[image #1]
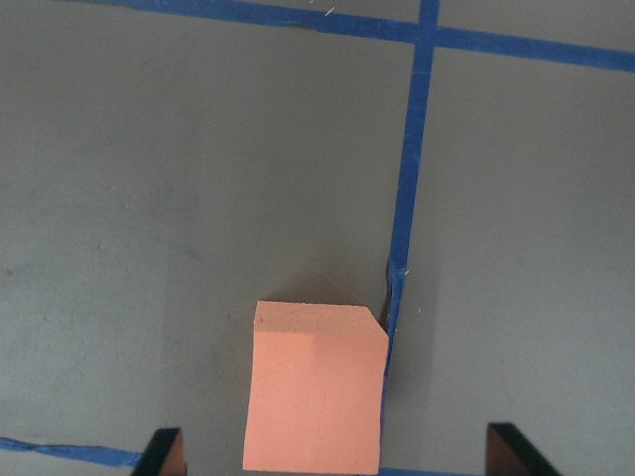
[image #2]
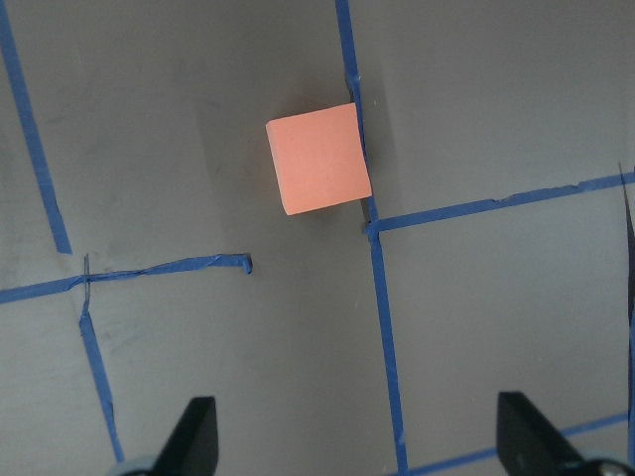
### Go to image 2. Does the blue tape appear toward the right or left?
left

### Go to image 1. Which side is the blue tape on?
left

